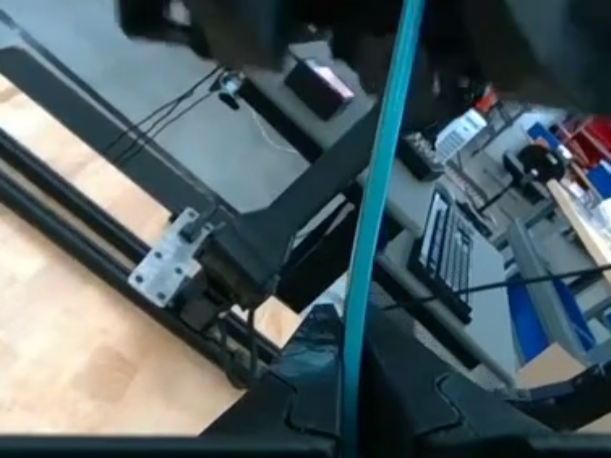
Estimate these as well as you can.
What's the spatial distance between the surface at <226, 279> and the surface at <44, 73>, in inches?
76.6

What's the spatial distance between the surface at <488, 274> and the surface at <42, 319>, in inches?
38.1

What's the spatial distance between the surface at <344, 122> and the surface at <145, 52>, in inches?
87.3

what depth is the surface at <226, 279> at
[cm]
54.7

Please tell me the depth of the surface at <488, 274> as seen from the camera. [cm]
119.1

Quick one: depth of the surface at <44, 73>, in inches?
82.2

